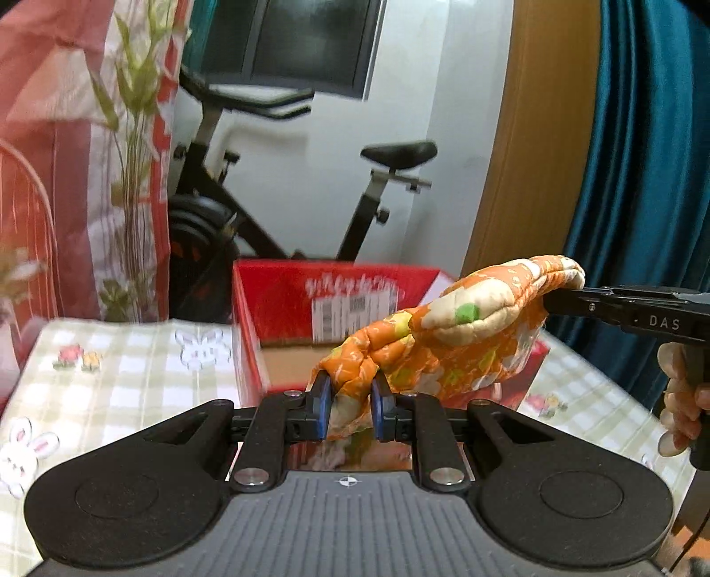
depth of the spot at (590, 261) ~809 millimetres
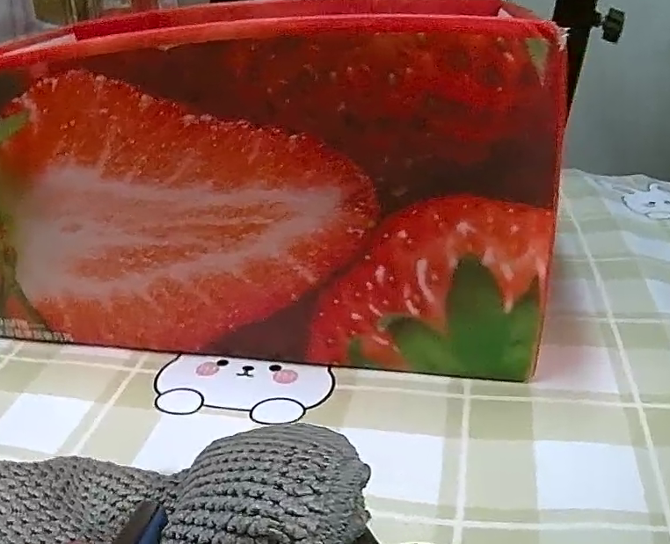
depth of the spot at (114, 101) ~218 millimetres
